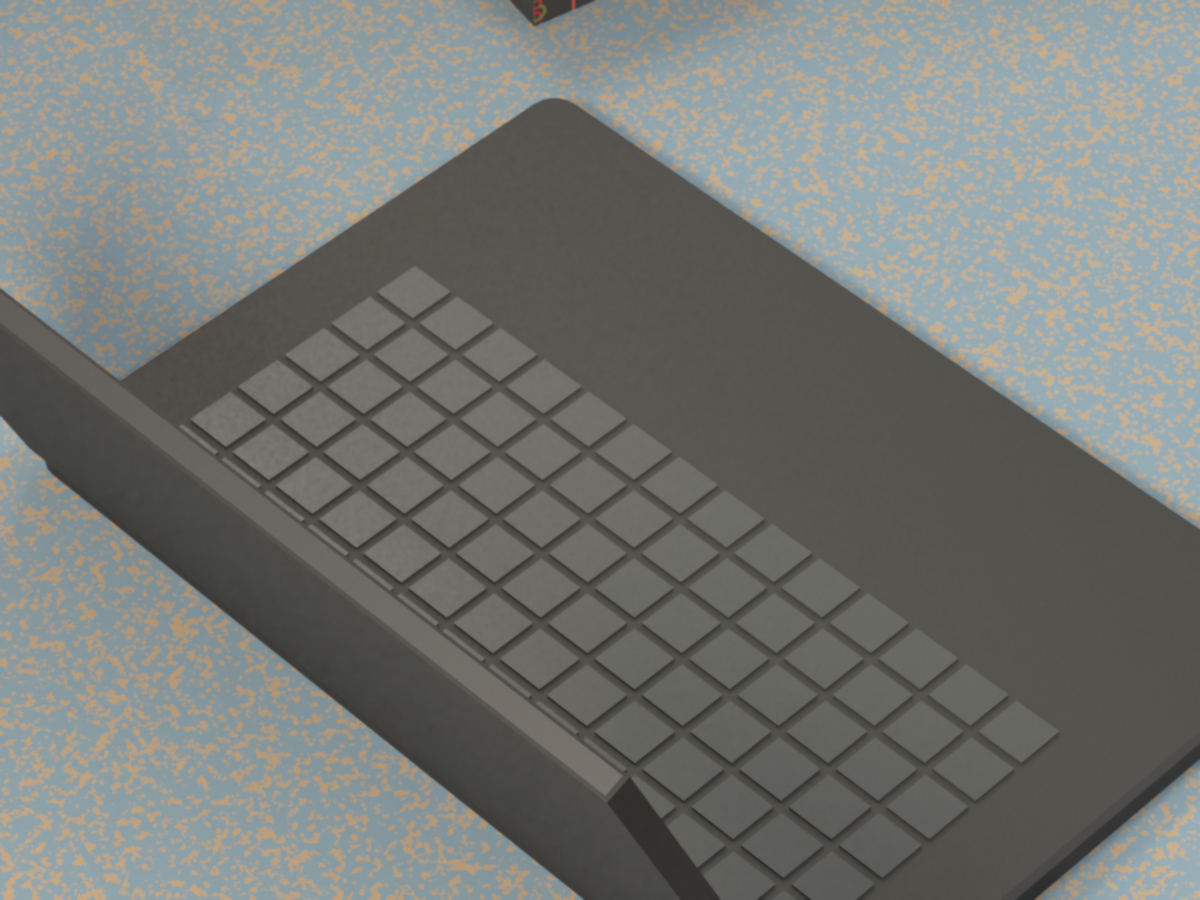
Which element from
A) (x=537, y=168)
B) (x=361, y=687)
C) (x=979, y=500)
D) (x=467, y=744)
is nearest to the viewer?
(x=467, y=744)

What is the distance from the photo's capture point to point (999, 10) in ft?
4.929

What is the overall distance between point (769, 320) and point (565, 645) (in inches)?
5.67

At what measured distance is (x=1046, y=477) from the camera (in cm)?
134.2

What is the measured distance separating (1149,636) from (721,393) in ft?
0.506

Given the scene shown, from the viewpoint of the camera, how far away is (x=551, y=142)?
1442 mm

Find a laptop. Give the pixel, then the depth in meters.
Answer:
[653, 539], 1.326 meters

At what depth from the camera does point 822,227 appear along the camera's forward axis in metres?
1.432

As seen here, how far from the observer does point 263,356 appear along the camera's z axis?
1.377m

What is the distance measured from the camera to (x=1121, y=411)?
137.7cm

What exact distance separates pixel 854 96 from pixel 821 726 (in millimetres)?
276

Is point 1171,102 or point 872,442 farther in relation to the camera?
point 1171,102

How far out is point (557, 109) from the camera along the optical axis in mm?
1452

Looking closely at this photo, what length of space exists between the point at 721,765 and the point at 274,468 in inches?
6.76

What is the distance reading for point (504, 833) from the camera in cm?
126.3

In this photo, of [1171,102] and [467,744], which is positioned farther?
[1171,102]

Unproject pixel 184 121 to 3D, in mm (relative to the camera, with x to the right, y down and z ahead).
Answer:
(-134, -106, 1467)

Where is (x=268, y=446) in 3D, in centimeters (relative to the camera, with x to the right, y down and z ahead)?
(-9.8, -0.1, 135.0)
